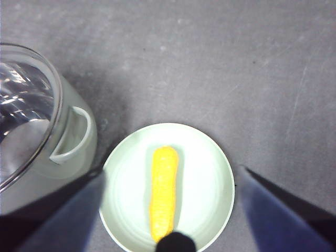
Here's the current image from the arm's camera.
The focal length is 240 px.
end effector tip to the corn at pixel [163, 191] distance ... 20.8 cm
the plate at pixel [210, 168] left-right relation to gripper ... right
the plate at pixel [210, 168] depth along approach from the gripper tips ... 20.6 cm
